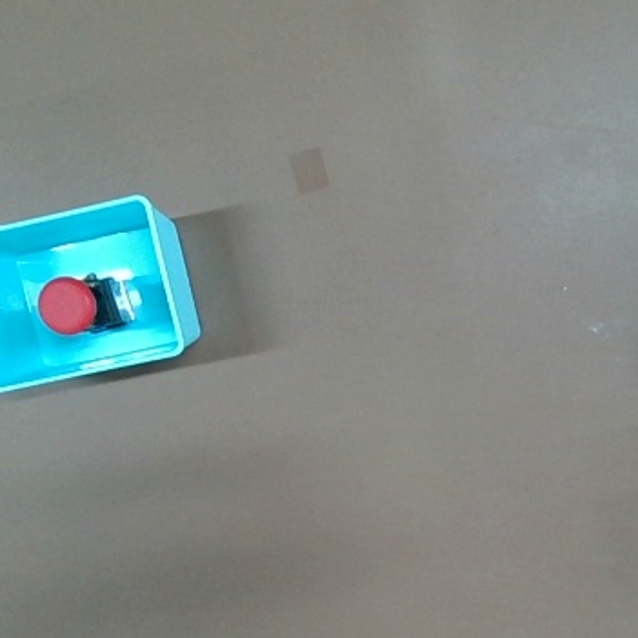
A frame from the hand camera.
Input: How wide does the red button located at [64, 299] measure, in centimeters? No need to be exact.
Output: 4cm wide.
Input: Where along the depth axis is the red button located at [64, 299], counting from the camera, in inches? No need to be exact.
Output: 18in.
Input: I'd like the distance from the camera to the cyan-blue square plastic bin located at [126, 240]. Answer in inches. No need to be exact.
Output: About 21in.
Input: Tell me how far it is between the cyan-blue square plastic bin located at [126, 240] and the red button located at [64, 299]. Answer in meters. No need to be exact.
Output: Roughly 0.09m.
